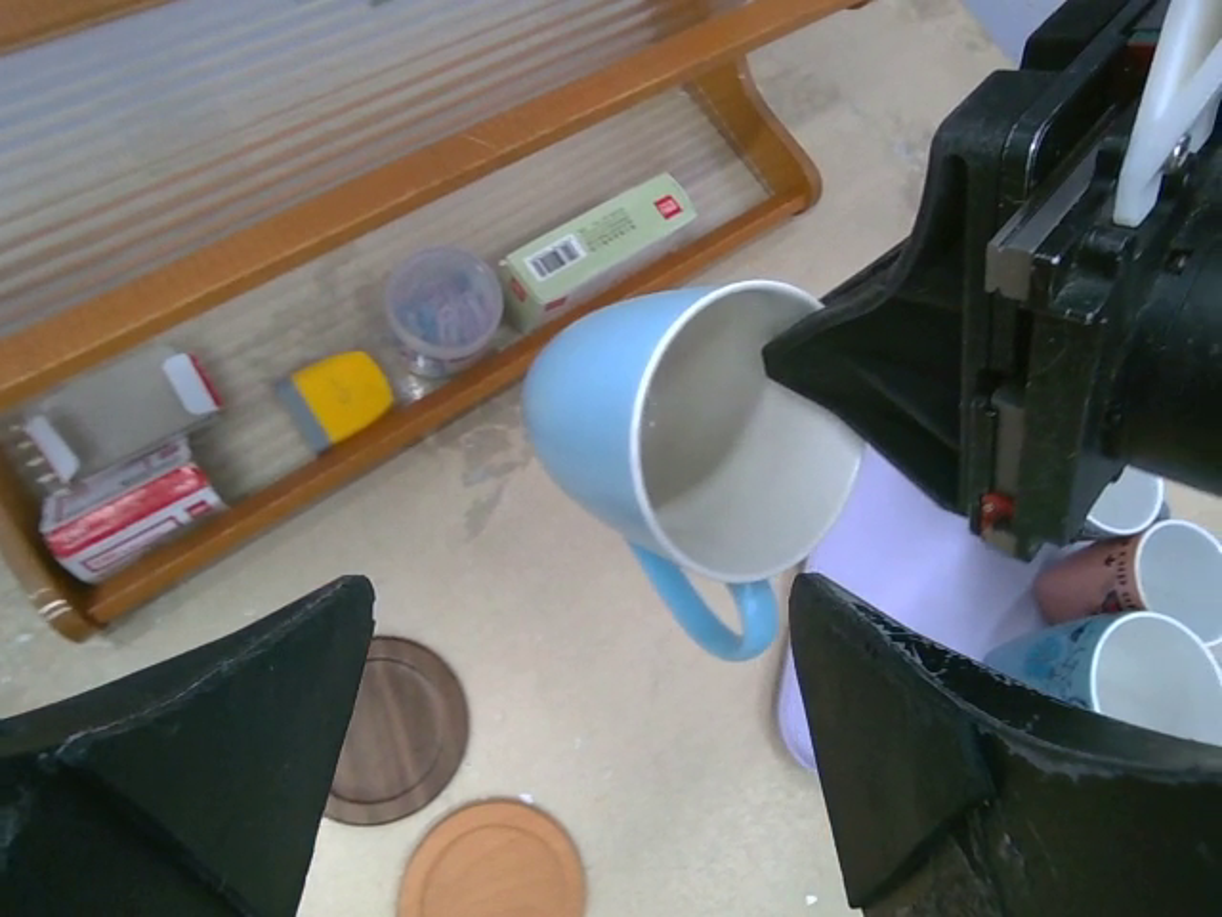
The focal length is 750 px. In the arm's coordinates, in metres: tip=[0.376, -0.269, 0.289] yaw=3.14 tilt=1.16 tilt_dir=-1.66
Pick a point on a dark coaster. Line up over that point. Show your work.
Dark coaster: at (405, 746)
Where the gripper would land: (500, 667)
Offset right in the picture ≈ -0.046 m
Offset up in the picture ≈ -0.039 m
Picture right, in the arm's axes = (cos(yaw), sin(yaw)) = (cos(3.14), sin(3.14)) = (-1.000, 0.002)
Picture up, in the arm's axes = (-sin(yaw), cos(yaw)) = (-0.002, -1.000)
Move = offset right × picture right + offset up × picture up = -0.046 × (-1.000, 0.002) + (-0.039) × (-0.002, -1.000) = (0.046, 0.039) m
New position = tip + move = (0.376, -0.269) + (0.046, 0.039) = (0.422, -0.230) m
Length of the move = √(0.046² + 0.039²) = 0.060 m
Lined up before moving (within 0.02 m)? 0.060 ≥ 0.02, so no
